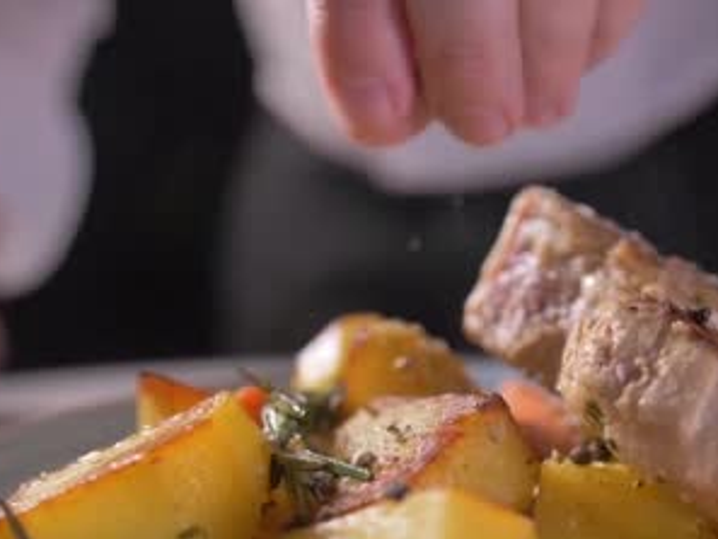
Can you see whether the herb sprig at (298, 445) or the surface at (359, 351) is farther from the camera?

The surface at (359, 351).

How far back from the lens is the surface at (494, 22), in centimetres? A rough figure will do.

Approximately 41 centimetres.

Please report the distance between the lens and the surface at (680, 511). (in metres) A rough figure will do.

Approximately 0.39 metres.

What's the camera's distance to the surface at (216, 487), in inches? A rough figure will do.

Approximately 15 inches.

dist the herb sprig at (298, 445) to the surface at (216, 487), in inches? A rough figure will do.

Approximately 1 inch.

